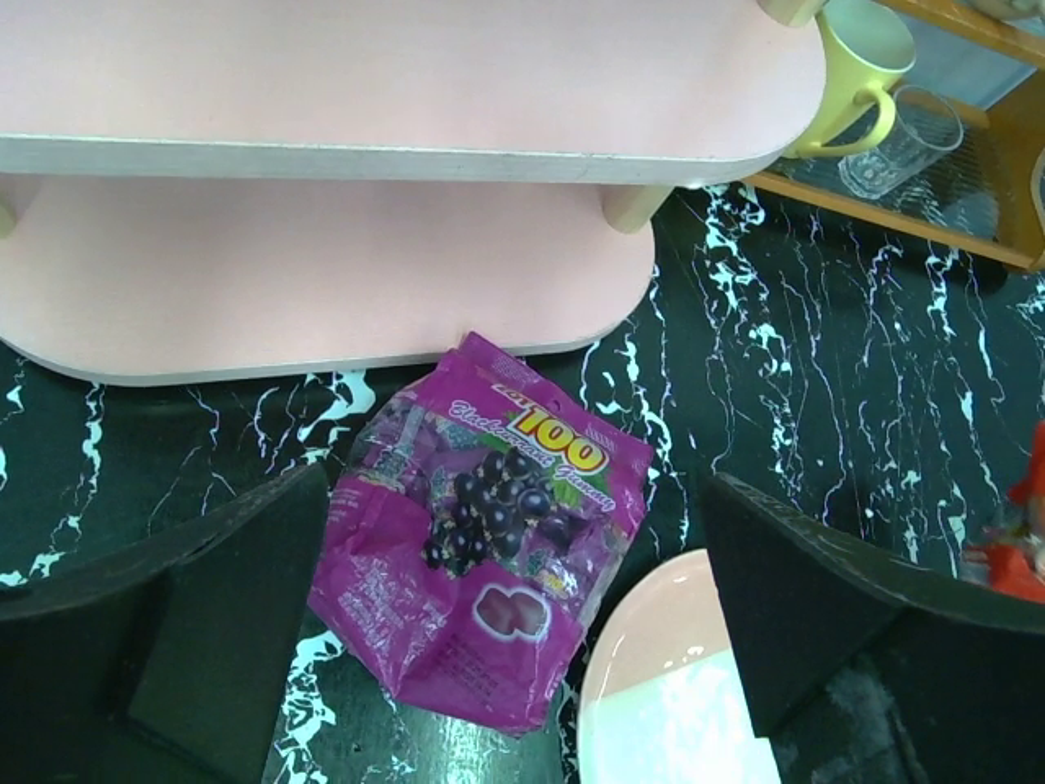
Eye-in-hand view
Measured across, the purple candy bag comes to 5 in.
In camera coordinates, the purple candy bag has a depth of 12 in.
